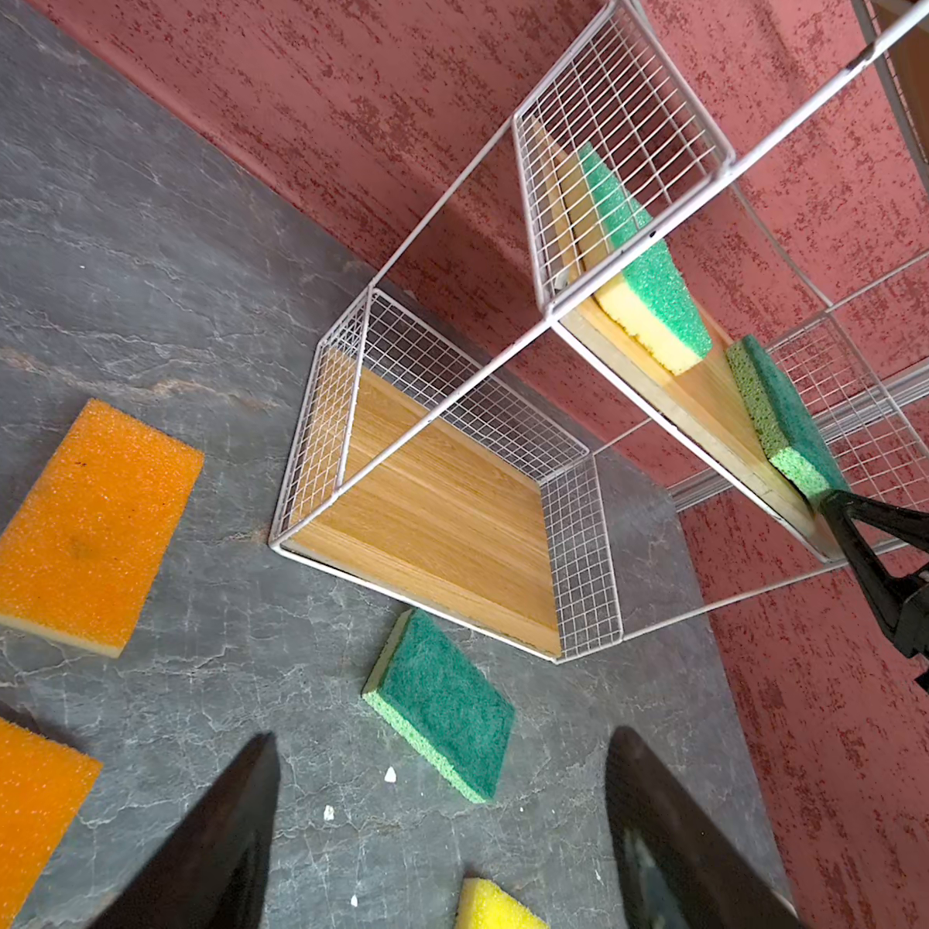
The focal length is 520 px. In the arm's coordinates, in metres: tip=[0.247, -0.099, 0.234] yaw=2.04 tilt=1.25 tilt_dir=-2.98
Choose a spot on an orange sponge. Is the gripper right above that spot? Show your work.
Orange sponge: at (63, 578)
Going straight down, the gripper lands at: (84, 847)
Gap right in the image ≈ -0.050 m
Gap up in the image ≈ 0.096 m
Image right, in the arm's axes = (cos(yaw), sin(yaw)) = (cos(2.04), sin(2.04)) = (-0.452, 0.892)
Image up, in the arm's axes = (-sin(yaw), cos(yaw)) = (-0.892, -0.452)
Move = gap right × image right + gap up × image up = -0.050 × (-0.452, 0.892) + 0.096 × (-0.892, -0.452) = (-0.063, -0.088) m
Target = tip + move = (0.247, -0.099) + (-0.063, -0.088) = (0.184, -0.187) m
Distance to move = √((-0.063)² + (-0.088)²) = 0.108 m
Lined up (within 0.02 m)? 0.108 ≥ 0.02, so no
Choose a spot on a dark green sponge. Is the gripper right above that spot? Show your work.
Dark green sponge: at (430, 691)
Going straight down, the gripper lands at: (84, 847)
Gap right in the image ≈ 0.179 m
Gap up in the image ≈ 0.088 m
Image right, in the arm's axes = (cos(yaw), sin(yaw)) = (cos(2.04), sin(2.04)) = (-0.452, 0.892)
Image up, in the arm's axes = (-sin(yaw), cos(yaw)) = (-0.892, -0.452)
Move = gap right × image right + gap up × image up = 0.179 × (-0.452, 0.892) + 0.088 × (-0.892, -0.452) = (-0.159, 0.120) m
Target = tip + move = (0.247, -0.099) + (-0.159, 0.120) = (0.088, 0.021) m
Distance to move = √((-0.159)² + 0.120²) = 0.199 m
Lined up (within 0.02 m)? 0.199 ≥ 0.02, so no
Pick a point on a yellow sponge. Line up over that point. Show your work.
Yellow sponge: at (481, 892)
Going straight down, the gripper lands at: (84, 847)
Gap right in the image ≈ 0.227 m
Gap up in the image ≈ -0.015 m
Image right, in the arm's axes = (cos(yaw), sin(yaw)) = (cos(2.04), sin(2.04)) = (-0.452, 0.892)
Image up, in the arm's axes = (-sin(yaw), cos(yaw)) = (-0.892, -0.452)
Move = gap right × image right + gap up × image up = 0.227 × (-0.452, 0.892) + (-0.015) × (-0.892, -0.452) = (-0.089, 0.209) m
Target = tip + move = (0.247, -0.099) + (-0.089, 0.209) = (0.158, 0.110) m
Distance to move = √((-0.089)² + 0.209²) = 0.227 m
Lined up already (within 0.02 m)? 0.227 ≥ 0.02, so no
